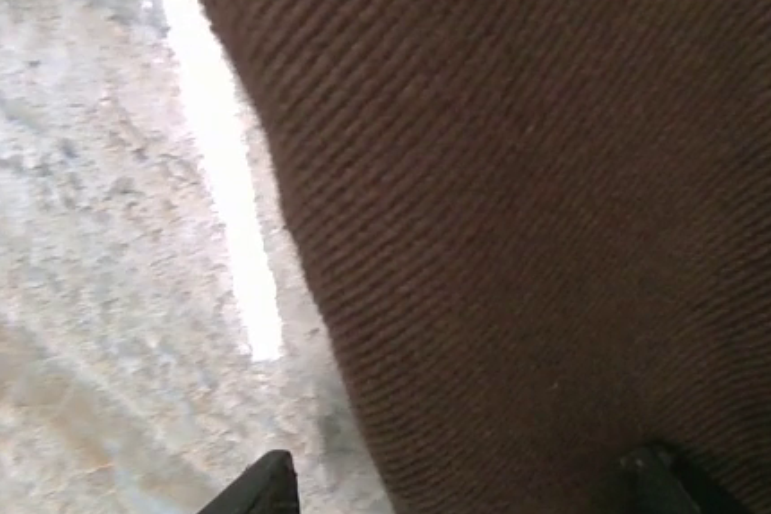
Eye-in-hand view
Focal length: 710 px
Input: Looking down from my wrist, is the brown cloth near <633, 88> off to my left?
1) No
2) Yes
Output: 1
